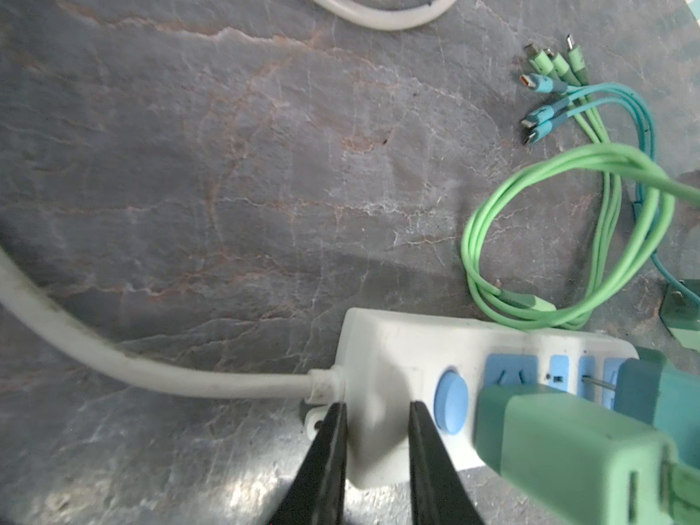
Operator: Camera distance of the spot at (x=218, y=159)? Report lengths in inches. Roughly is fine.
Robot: 4 inches
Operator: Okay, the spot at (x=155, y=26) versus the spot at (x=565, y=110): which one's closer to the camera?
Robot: The spot at (x=155, y=26)
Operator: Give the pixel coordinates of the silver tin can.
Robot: I can't find the silver tin can in this picture.
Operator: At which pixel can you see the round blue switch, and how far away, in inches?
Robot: (x=450, y=403), 4 inches
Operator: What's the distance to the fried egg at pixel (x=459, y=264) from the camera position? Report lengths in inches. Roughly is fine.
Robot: I can't answer that: there isn't a fried egg in the photo.
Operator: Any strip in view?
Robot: Yep
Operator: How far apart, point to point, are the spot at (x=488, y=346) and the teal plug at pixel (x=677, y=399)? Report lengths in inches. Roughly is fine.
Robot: 3 inches
